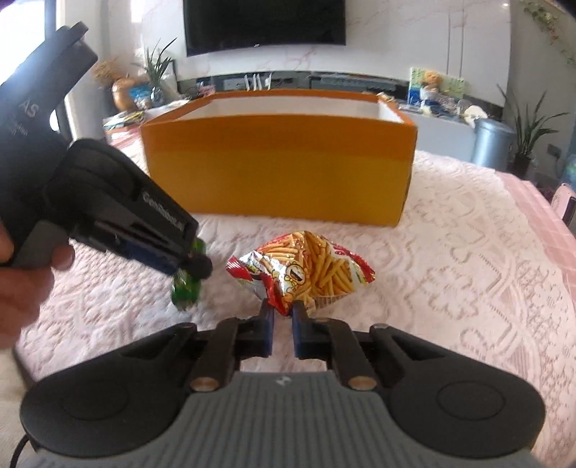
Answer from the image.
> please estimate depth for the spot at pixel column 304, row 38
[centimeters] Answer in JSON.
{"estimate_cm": 135.4}
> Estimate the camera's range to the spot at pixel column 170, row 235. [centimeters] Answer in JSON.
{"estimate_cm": 12.4}
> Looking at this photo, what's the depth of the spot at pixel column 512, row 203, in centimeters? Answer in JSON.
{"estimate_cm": 32.7}
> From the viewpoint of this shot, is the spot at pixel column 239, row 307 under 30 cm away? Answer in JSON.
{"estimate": true}
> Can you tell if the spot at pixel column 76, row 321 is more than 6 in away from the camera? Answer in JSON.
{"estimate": true}
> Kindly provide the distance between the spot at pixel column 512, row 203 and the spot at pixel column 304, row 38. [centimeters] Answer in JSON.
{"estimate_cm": 162.2}
